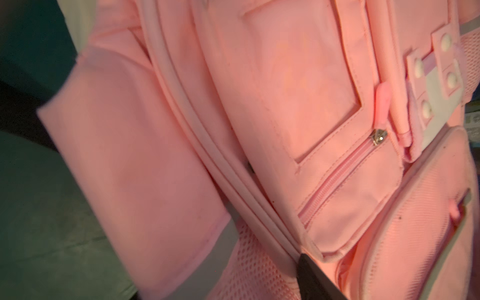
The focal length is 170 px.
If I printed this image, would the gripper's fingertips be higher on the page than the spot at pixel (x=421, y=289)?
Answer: yes
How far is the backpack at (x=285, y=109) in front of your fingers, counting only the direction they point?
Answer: ~1.4 in
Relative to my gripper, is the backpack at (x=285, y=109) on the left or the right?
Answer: right
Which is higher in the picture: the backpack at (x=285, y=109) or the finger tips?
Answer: the backpack at (x=285, y=109)
